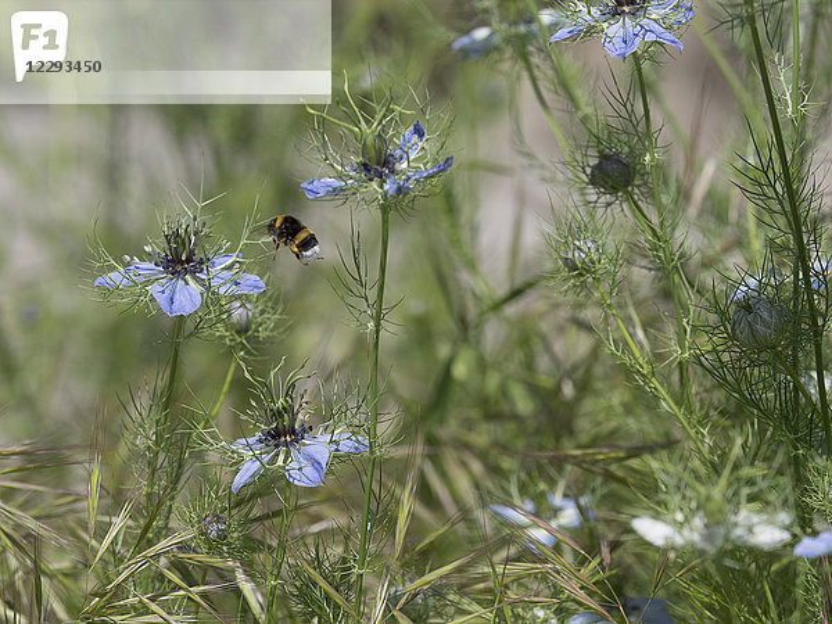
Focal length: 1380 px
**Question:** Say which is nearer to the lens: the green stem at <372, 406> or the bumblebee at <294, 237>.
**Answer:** the green stem

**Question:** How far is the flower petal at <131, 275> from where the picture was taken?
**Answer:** roughly 13.6 inches

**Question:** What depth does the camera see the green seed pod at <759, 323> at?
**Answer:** roughly 13.4 inches

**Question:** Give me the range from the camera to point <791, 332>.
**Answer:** roughly 13.6 inches

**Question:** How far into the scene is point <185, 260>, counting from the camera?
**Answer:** roughly 13.6 inches

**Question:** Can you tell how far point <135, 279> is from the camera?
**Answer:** roughly 13.8 inches

